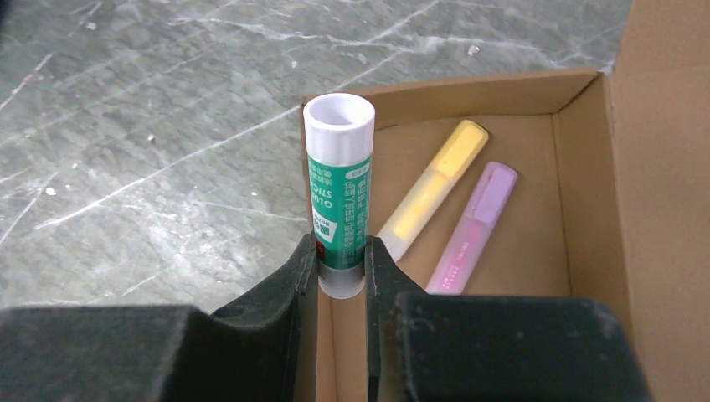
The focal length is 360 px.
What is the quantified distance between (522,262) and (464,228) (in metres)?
0.05

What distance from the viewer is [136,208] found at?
0.29 meters

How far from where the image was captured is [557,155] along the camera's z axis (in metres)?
0.27

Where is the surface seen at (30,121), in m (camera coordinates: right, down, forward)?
(-0.278, -0.066, 0.301)

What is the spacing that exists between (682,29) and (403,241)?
20.2 cm

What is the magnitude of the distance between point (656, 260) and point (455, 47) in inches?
7.74

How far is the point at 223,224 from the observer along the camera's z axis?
0.936 ft

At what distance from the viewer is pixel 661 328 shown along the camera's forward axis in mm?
203

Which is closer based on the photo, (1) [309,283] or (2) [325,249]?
(1) [309,283]

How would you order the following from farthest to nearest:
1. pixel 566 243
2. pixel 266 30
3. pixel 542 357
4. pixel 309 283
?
pixel 266 30, pixel 566 243, pixel 309 283, pixel 542 357

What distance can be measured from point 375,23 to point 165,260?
9.90 inches

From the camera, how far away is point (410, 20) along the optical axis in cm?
28.6

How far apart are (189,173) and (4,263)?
0.563ft

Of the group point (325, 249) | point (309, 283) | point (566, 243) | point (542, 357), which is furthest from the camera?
point (566, 243)

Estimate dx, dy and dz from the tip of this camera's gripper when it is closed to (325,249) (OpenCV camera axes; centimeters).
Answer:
(-0.7, -0.1, -2.2)

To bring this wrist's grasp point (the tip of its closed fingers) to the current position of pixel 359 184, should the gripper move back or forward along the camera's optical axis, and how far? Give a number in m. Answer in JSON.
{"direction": "back", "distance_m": 0.041}

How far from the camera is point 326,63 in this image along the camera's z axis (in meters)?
0.29

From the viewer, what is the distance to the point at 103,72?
30.0 cm

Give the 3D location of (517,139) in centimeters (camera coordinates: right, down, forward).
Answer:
(11.8, -4.5, 27.4)

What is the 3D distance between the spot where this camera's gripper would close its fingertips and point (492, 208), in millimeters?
143

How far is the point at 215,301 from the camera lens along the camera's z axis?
0.28 meters

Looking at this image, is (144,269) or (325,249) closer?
(325,249)

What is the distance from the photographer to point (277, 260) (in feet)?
0.92

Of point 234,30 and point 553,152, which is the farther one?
point 234,30

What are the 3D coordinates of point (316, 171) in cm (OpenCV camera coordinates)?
(-1.3, -0.8, 10.6)

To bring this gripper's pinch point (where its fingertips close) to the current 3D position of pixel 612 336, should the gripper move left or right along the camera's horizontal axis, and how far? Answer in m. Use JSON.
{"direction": "right", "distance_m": 0.028}

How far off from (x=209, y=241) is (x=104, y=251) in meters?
0.09
